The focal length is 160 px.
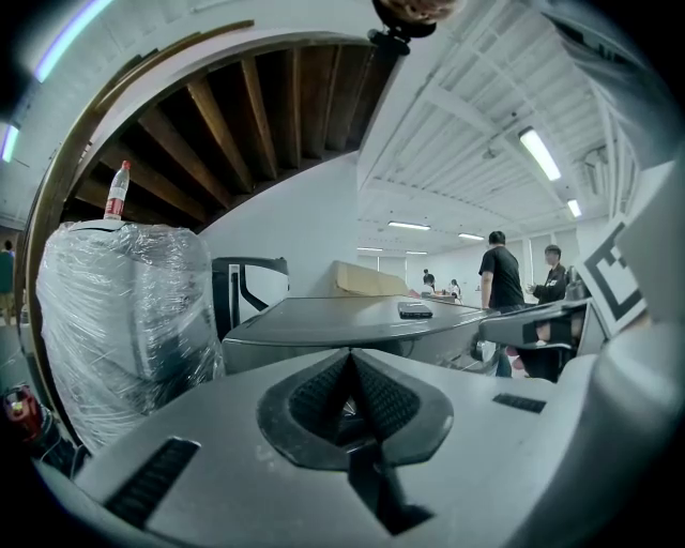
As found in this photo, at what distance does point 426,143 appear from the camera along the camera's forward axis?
1.548 m

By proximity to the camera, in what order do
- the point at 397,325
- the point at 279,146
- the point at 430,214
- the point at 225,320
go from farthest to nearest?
1. the point at 430,214
2. the point at 279,146
3. the point at 225,320
4. the point at 397,325

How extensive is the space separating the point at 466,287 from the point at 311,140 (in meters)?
5.203

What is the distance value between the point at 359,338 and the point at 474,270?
558.8 cm

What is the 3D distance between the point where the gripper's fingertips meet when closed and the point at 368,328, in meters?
0.156

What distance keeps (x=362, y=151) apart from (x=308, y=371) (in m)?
2.005

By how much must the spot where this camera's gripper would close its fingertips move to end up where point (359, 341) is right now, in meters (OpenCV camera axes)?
(0.010, 0.044, 0.102)

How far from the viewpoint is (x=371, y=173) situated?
194.7 cm

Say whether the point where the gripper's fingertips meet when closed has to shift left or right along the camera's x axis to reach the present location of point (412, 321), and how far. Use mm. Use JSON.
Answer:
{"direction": "right", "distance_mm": 118}

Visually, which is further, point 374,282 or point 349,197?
point 349,197

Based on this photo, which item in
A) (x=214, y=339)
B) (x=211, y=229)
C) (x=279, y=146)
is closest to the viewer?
(x=214, y=339)

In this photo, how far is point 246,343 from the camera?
7.54 inches

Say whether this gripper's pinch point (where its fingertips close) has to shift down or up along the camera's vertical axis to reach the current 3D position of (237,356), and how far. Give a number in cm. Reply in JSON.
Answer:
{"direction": "down", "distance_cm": 6.7}

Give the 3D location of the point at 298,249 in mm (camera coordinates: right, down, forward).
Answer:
(-467, -210, 1530)

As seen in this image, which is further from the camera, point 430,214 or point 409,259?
point 409,259

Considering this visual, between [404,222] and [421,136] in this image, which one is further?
[404,222]

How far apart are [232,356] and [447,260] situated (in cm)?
589.6

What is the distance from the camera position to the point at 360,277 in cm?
107.4

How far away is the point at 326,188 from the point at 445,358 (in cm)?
176.2

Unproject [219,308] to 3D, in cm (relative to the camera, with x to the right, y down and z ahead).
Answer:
(-79.3, 23.5, 85.4)

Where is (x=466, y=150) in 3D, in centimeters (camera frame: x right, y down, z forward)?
(153.2, -155.2, 148.9)

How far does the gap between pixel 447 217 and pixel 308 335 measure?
4400mm

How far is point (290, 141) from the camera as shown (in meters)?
1.093

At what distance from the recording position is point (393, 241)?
4729 mm

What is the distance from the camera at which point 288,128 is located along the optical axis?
3.145 feet

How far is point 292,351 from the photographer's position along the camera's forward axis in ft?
0.643

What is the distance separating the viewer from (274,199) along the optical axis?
1.444m
